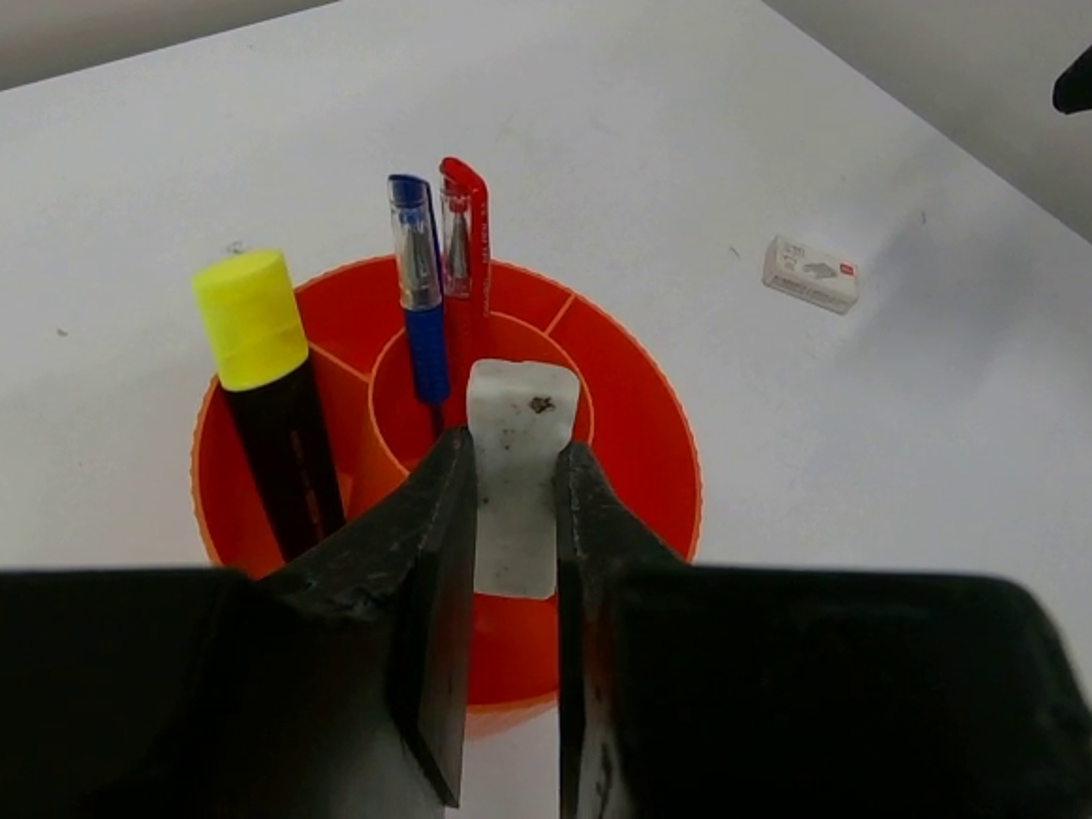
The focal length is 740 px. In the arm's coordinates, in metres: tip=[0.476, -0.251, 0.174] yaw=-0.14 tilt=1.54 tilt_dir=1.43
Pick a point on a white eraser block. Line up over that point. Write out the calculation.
White eraser block: at (519, 410)
Where the gripper would land: (518, 457)
Offset right in the image ≈ -0.003 m
Offset up in the image ≈ 0.001 m
Image right, in the arm's axes = (cos(yaw), sin(yaw)) = (cos(-0.14), sin(-0.14)) = (0.990, -0.140)
Image up, in the arm's axes = (-sin(yaw), cos(yaw)) = (0.140, 0.990)
Move = offset right * image right + offset up * image up = -0.003 * (0.990, -0.140) + 0.001 * (0.140, 0.990) = (-0.003, 0.001) m
Goal = tip + move = (0.476, -0.251) + (-0.003, 0.001) = (0.473, -0.250) m
Length of the move = sqrt((-0.003)^2 + 0.001^2) = 0.003 m
Lined up before the move (within 0.02 m)? 0.003 < 0.02, so yes
